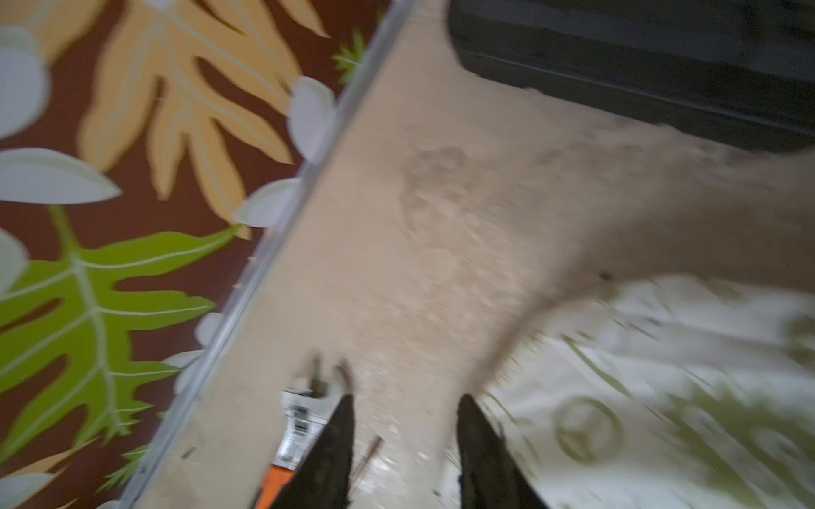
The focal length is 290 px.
Gripper direction (vertical, image) to get away from the black case near (639,66): down.
The wrench near (309,396) is the target; the vertical direction the black case near (639,66) needs to travel in the image is down.
With respect to the wrench near (309,396), the black case near (639,66) is positioned to the right in the frame.
